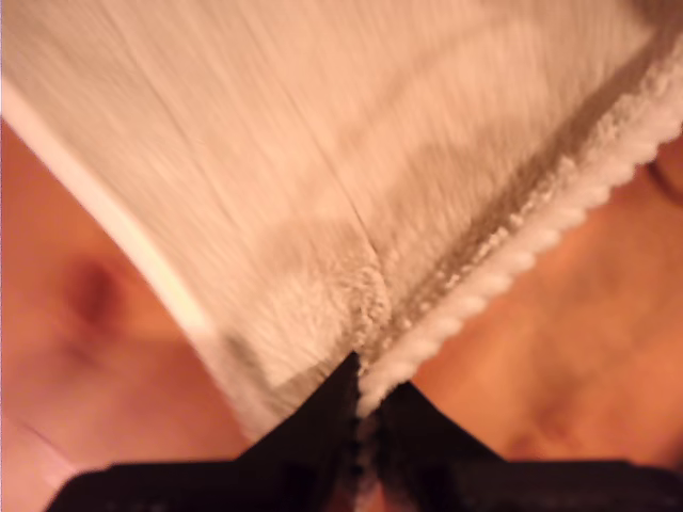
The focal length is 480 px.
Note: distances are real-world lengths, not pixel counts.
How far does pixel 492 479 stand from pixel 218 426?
0.153 metres

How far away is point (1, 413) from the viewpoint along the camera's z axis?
183 millimetres

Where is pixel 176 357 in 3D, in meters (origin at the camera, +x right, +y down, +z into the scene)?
(-0.068, 0.036, 0.187)

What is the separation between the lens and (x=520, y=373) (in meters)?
0.192

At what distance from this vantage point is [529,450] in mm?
192

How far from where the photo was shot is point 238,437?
187 mm

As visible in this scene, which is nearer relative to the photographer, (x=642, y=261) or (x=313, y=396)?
(x=313, y=396)

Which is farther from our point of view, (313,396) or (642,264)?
(642,264)

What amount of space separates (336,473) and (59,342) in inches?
5.73

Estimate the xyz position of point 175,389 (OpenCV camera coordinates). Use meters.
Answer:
(-0.068, 0.048, 0.186)

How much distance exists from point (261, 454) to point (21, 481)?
0.518 feet

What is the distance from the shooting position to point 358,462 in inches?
4.30

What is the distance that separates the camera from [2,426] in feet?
0.599

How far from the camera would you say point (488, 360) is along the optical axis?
0.630 feet

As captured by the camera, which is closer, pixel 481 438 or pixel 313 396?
pixel 313 396

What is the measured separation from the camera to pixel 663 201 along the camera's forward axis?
0.195 metres

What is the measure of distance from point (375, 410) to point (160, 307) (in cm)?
11.3

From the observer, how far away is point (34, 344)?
0.184 metres

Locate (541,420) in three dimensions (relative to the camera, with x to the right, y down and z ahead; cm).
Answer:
(7.5, 6.2, 19.2)

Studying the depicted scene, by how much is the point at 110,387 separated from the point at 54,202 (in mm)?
75

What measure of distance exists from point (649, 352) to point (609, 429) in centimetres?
3.5
